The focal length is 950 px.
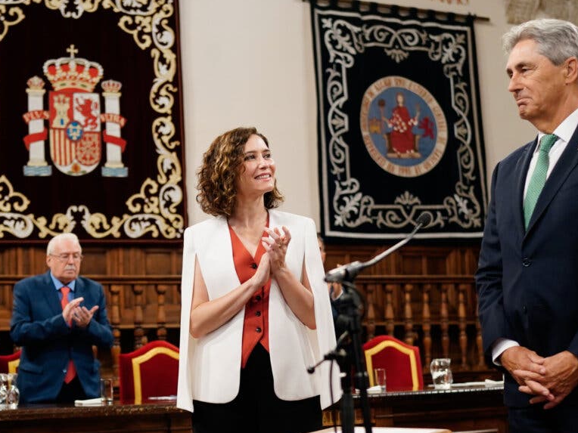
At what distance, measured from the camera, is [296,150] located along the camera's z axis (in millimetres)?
8579

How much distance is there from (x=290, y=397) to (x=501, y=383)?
265cm

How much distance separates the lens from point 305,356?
250cm

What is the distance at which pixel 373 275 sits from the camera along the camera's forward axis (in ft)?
27.9

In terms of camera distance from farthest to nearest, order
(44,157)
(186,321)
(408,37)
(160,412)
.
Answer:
(408,37) → (44,157) → (160,412) → (186,321)

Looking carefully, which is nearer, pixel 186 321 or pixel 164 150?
pixel 186 321

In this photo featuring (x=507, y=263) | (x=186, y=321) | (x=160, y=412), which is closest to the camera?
(x=507, y=263)

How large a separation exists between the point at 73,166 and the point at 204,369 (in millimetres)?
5593

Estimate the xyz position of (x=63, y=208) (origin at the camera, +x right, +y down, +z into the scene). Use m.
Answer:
(-1.84, -0.07, 7.67)

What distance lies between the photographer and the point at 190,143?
8219 mm

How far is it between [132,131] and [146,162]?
29cm

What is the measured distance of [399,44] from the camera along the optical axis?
904 centimetres

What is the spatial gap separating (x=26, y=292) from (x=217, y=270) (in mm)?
2697

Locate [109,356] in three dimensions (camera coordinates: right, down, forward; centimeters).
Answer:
(-144, 112, 756)

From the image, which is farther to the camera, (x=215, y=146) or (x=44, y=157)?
(x=44, y=157)

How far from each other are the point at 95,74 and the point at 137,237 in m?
1.42

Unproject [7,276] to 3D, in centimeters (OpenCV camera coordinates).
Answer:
(-217, 47, 725)

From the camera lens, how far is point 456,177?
29.7 ft

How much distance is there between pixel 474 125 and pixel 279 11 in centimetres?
220

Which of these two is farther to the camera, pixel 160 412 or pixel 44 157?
pixel 44 157

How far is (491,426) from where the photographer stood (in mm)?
4488

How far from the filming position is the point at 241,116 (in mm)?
8425

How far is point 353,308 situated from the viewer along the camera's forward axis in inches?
58.2
